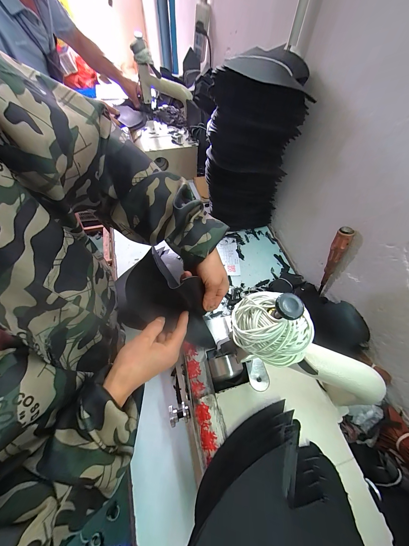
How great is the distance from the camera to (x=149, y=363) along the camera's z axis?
0.844ft

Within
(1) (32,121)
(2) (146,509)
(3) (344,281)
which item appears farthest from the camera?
(3) (344,281)

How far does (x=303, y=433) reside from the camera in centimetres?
29.8

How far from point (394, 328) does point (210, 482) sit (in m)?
0.41

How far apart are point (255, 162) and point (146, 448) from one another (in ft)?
2.15

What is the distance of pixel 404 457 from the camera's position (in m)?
0.36

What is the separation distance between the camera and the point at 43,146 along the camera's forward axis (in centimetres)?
19.5

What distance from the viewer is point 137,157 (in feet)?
0.94

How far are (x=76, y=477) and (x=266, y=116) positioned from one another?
634 millimetres

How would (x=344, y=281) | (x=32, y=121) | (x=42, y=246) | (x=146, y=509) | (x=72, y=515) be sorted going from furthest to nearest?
1. (x=344, y=281)
2. (x=146, y=509)
3. (x=72, y=515)
4. (x=42, y=246)
5. (x=32, y=121)

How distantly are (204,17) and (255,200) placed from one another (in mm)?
776

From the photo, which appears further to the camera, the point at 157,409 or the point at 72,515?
the point at 157,409

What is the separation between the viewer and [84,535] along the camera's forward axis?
0.82m

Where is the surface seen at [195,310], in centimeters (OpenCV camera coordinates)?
(-1.5, 6.6, 34.7)

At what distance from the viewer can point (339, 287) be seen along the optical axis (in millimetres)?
478

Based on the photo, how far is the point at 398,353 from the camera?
0.38 metres

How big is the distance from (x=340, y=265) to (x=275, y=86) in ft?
1.24

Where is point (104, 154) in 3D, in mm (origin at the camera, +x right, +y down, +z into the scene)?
(-135, -161, 268)

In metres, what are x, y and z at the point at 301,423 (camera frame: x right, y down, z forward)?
(0.146, 0.227, 0.300)

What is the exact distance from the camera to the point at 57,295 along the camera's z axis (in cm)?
22.0

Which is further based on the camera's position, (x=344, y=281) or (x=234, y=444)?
(x=344, y=281)

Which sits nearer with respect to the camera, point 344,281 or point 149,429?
point 149,429

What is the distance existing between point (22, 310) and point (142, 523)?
0.43 m
